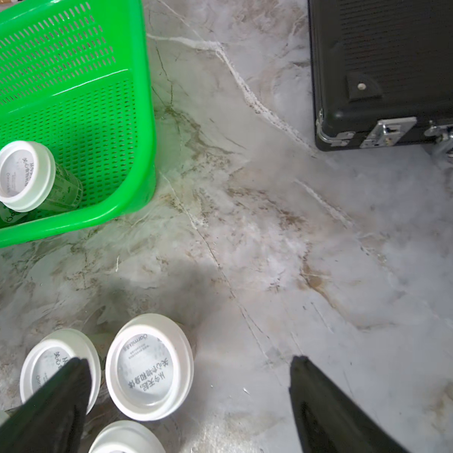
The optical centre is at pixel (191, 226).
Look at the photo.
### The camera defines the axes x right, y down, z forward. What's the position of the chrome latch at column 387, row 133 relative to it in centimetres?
(16.7, -7.2, 21.4)

